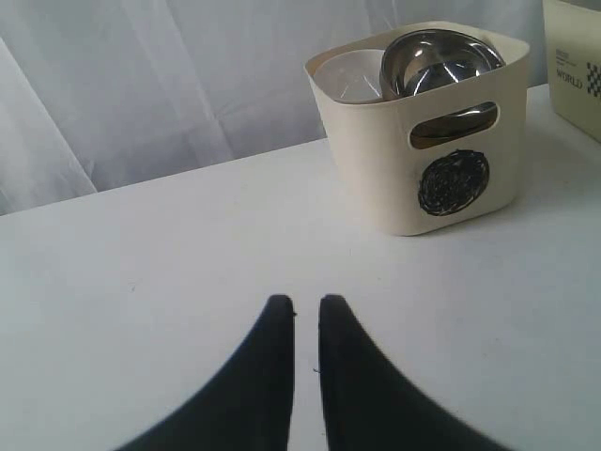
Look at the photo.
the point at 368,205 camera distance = 453 millimetres
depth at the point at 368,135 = 391 millimetres
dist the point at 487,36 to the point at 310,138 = 368 millimetres
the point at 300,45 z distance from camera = 707 millimetres
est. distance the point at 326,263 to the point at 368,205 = 70 millimetres
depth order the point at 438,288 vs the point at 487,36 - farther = the point at 487,36
